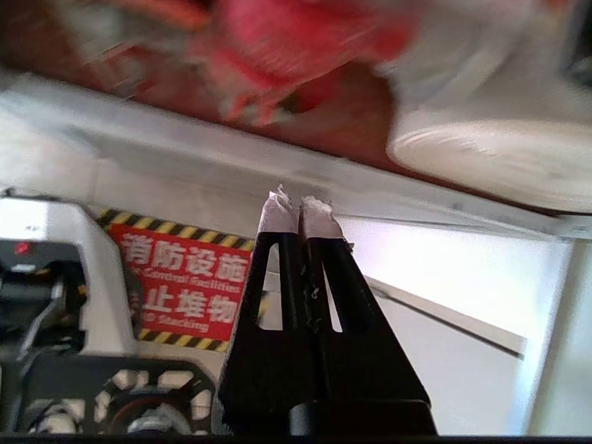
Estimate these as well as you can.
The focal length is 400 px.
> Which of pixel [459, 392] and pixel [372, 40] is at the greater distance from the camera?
Pixel [459, 392].
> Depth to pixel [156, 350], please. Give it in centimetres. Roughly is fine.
141 centimetres.
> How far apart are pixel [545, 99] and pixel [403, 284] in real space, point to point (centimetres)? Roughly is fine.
62 centimetres.
